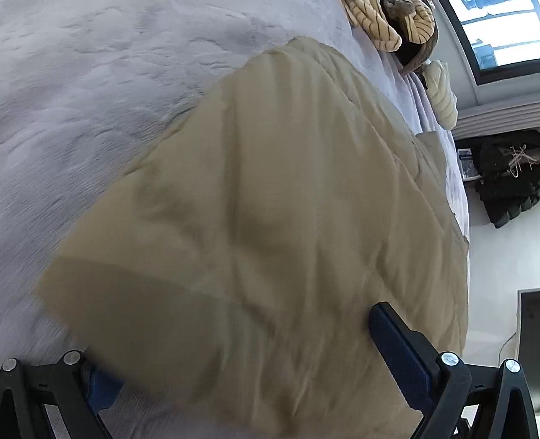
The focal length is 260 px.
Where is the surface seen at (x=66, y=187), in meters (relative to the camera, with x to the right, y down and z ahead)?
(-0.076, -0.013, 0.075)

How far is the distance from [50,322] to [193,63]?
14.2cm

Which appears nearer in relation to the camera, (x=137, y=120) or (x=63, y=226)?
(x=63, y=226)

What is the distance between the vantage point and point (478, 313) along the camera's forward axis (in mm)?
1134

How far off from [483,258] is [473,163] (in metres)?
0.645

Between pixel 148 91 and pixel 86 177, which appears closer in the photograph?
pixel 86 177

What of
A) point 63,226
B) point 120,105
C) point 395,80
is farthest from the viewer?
point 395,80

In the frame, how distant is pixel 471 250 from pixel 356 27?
1.717m

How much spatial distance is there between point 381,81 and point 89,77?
422 millimetres

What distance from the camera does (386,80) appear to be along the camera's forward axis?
0.389 m

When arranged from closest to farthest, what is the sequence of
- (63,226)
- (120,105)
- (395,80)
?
1. (63,226)
2. (120,105)
3. (395,80)

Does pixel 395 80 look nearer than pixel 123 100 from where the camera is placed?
No

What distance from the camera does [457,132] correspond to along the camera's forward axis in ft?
4.361

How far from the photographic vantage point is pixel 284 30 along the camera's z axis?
0.634ft

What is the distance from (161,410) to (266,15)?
288mm

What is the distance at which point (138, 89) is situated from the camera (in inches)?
3.90

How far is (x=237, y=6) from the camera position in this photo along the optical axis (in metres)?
0.157

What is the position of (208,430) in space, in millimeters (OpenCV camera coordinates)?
(-29, 103, 93)

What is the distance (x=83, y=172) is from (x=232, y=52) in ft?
0.395

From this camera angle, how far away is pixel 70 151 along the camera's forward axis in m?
0.077

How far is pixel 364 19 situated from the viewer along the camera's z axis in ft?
1.198

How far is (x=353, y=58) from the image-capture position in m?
0.296

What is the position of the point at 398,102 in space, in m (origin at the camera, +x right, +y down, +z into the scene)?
(0.239, -0.219, 0.406)
